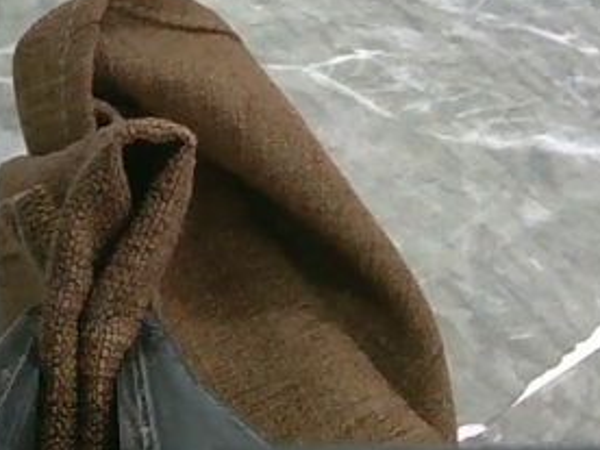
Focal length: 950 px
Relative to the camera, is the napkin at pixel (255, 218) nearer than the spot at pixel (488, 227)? Yes.
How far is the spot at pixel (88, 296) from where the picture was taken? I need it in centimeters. 11.9 cm.
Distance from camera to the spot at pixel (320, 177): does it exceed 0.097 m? Yes.
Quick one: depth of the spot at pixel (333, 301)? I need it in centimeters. 20.9 cm.
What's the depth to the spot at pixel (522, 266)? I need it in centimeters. 26.5 cm.
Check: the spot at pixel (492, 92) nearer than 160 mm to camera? No.
